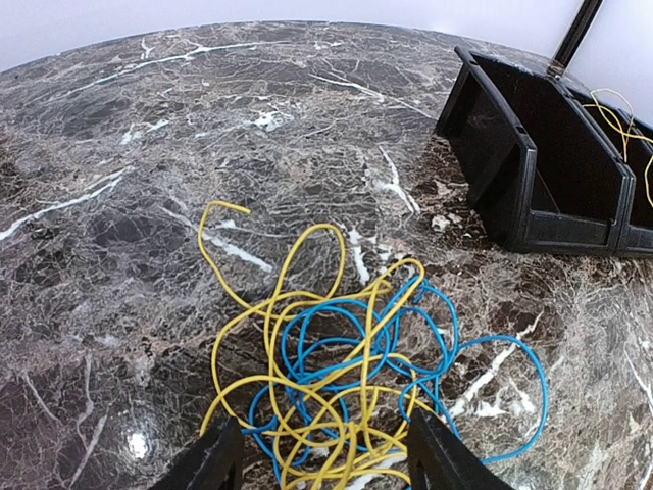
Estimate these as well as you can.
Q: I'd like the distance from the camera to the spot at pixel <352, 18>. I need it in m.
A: Somewhere near 0.474 metres.
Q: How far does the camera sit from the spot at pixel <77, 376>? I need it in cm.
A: About 14.4 centimetres.
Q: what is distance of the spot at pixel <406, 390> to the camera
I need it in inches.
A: Close to 6.5 inches.
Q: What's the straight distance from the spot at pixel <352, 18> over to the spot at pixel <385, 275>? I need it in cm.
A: roughly 46.3 centimetres
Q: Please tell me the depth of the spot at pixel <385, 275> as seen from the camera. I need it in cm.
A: Close to 20.6 centimetres.
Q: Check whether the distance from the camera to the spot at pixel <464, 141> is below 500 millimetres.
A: yes
